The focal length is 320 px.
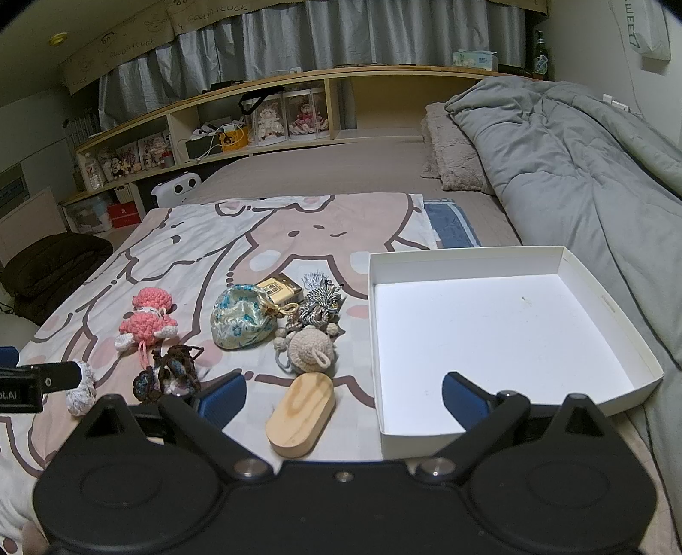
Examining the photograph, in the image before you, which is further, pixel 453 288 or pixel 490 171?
pixel 490 171

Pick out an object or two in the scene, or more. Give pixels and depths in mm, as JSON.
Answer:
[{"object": "white box", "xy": [503, 316], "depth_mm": 372}]

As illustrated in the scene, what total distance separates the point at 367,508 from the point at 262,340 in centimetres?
36.5

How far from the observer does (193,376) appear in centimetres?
29.2

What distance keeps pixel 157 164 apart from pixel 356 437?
1499 millimetres

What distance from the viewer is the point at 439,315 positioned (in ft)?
1.279

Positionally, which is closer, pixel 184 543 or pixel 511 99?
pixel 184 543

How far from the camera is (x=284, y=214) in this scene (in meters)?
0.681

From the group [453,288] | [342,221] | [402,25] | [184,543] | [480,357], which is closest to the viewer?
[184,543]

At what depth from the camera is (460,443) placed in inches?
2.40

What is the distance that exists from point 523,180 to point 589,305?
327mm

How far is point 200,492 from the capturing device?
0.043m

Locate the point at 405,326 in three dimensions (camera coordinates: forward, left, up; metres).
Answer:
(0.381, -0.079, -0.059)

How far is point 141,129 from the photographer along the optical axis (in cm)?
130.2

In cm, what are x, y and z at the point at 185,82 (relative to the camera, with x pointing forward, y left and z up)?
(128.8, 80.4, 101.9)

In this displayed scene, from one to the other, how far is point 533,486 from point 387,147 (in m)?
1.155

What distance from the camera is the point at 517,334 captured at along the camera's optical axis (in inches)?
13.56

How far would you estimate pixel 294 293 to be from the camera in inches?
17.10
